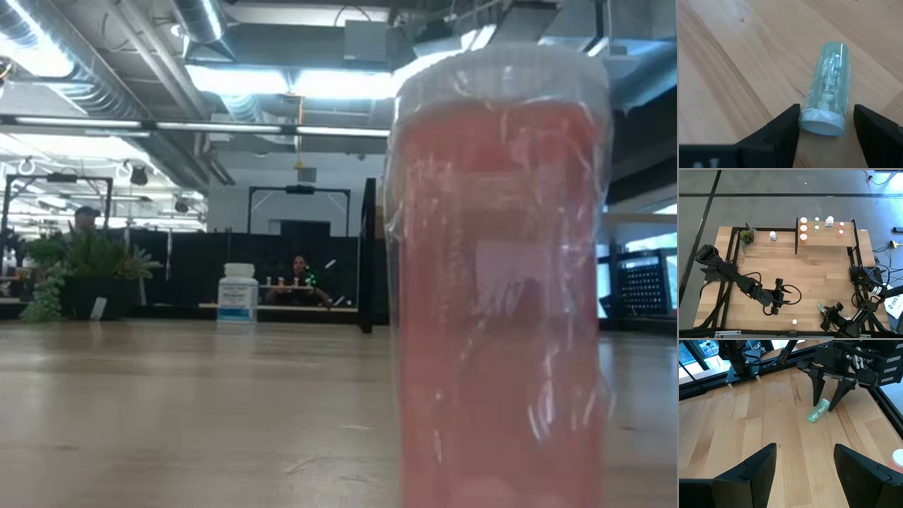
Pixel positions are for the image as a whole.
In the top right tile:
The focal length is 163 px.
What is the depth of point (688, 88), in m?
0.12
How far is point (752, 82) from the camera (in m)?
0.12
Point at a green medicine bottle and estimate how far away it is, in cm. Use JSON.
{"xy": [828, 87], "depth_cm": 9.9}
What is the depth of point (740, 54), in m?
0.14
